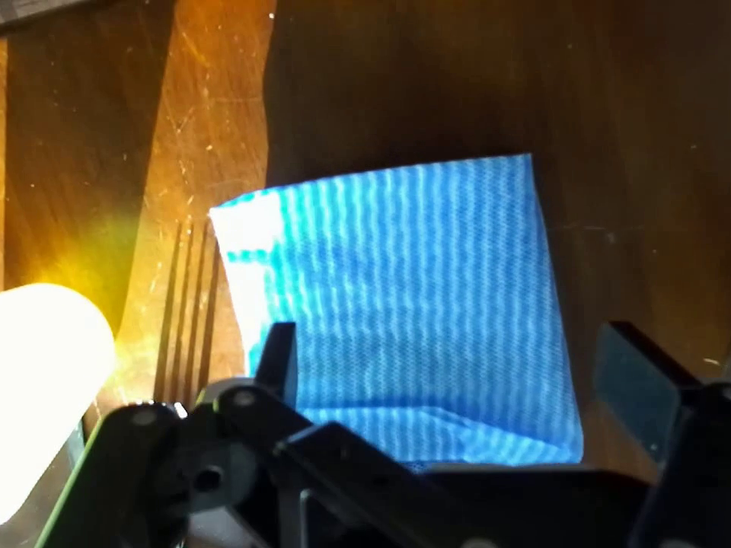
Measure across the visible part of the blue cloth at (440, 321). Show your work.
True span ≈ 13.8 cm
Opposite edges: (247, 356), (558, 301)
Apparent span = √((558 - 247)² + (356 - 301)²) = 316 px
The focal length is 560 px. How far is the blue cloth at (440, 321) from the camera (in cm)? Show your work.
Distance from the camera = focal length × true span / apparent span = 560 × 13.8 / 316 = 24.5 cm
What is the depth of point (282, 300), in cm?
24.0
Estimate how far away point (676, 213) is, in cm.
23.2
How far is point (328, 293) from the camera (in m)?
0.240
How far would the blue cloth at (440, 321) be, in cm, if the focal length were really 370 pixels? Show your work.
Distance from the camera = focal length × true span / apparent span = 370 × 13.8 / 316 = 16.2 cm
